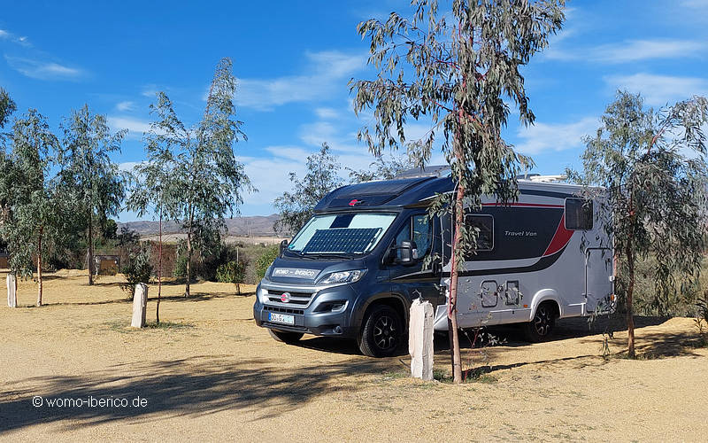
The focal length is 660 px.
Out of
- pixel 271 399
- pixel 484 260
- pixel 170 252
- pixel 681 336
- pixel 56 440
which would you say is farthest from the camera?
pixel 170 252

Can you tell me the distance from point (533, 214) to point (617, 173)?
225 cm

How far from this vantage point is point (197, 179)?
13102 mm

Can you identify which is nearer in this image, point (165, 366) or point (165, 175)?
point (165, 366)

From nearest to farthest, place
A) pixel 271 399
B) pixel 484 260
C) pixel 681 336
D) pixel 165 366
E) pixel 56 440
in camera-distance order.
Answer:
pixel 56 440, pixel 271 399, pixel 165 366, pixel 484 260, pixel 681 336

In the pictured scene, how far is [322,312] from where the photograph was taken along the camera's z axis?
9172 millimetres

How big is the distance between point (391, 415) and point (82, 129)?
20.7 metres

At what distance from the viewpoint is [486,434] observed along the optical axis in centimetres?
563

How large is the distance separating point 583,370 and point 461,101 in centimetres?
406

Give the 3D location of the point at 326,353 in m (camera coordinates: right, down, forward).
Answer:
(-0.42, 1.98, 9.95)

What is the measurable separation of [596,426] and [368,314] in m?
3.99

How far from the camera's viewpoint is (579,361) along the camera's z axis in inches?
376

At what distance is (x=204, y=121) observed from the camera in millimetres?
13531

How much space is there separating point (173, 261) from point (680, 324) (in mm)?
21428

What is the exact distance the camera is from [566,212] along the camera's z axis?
38.7 feet

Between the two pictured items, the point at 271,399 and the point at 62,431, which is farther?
the point at 271,399

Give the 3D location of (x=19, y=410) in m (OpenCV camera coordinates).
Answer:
(-3.18, 1.79, 6.27)

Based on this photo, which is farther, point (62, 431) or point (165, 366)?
point (165, 366)

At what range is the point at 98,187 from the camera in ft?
78.8

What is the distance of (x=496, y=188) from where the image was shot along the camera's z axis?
761cm

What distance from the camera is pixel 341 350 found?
1022 cm

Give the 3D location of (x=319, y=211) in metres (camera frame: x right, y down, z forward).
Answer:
(-0.57, -0.17, 10.98)

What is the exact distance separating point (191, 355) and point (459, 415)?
468cm
